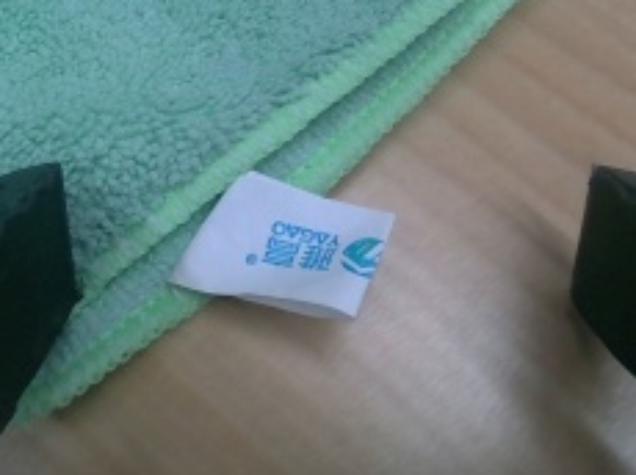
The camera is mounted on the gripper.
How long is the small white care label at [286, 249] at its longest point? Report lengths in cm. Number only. 2.8
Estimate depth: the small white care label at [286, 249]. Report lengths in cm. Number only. 9.9
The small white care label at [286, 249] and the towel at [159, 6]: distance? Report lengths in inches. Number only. 2.0
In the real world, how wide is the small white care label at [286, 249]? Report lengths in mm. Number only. 19
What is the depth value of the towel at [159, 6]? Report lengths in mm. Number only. 111
